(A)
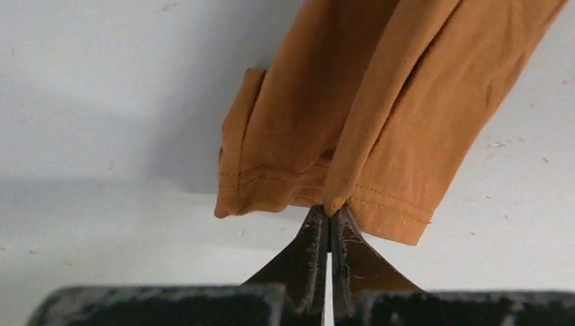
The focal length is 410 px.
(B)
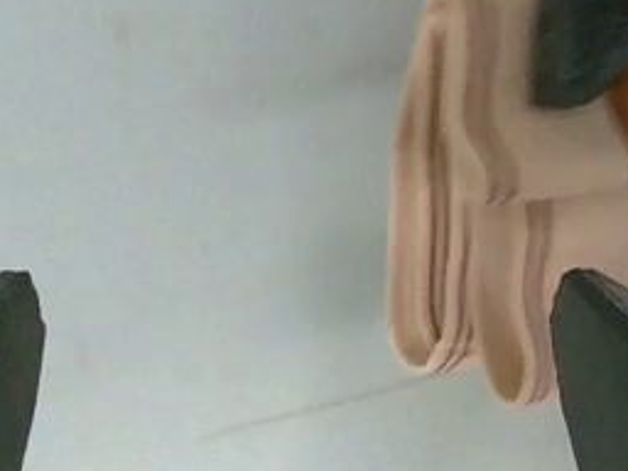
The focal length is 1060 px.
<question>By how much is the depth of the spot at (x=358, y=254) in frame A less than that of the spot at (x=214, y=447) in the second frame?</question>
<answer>14.3 centimeters</answer>
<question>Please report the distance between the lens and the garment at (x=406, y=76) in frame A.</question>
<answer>~14.1 centimeters</answer>
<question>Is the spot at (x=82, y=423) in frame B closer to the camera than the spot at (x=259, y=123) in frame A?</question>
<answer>no</answer>
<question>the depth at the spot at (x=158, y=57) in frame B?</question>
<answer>~23.9 centimeters</answer>
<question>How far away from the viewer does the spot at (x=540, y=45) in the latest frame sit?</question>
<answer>~20.5 centimeters</answer>
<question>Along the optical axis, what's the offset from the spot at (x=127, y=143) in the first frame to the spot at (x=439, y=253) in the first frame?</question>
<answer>~3.0 centimeters</answer>
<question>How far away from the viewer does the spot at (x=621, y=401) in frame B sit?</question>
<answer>~12.0 centimeters</answer>
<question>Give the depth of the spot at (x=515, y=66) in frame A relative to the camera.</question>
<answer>~17.0 centimeters</answer>
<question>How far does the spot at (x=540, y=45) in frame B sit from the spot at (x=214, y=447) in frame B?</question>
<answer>~11.2 centimeters</answer>
